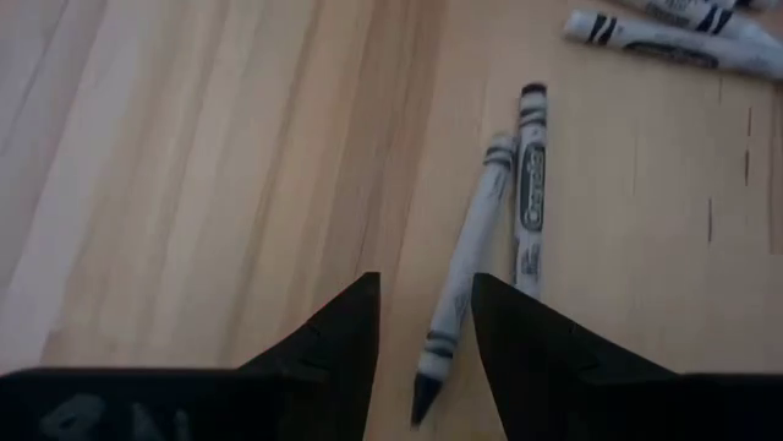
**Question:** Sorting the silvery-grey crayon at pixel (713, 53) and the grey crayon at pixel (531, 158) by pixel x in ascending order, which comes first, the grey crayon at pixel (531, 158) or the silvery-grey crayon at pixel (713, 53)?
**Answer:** The grey crayon

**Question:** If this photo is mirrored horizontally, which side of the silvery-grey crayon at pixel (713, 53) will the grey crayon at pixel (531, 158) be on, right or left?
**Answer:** Right

